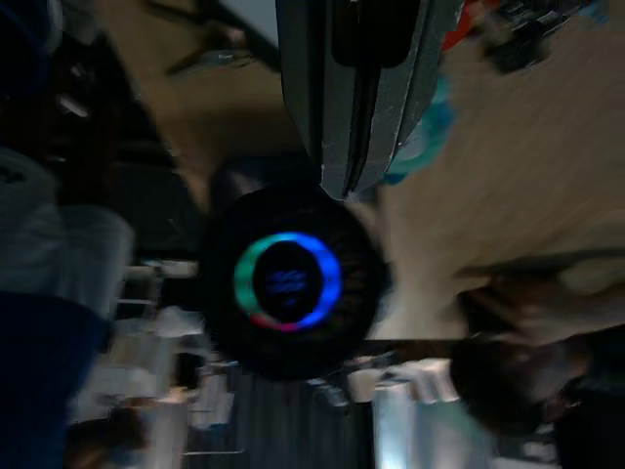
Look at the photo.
pixel (146, 68) depth from viewpoint (cm):
24.1
measured depth of pixel (163, 78) (cm):
24.8
camera depth of pixel (346, 287) (cm):
26.5
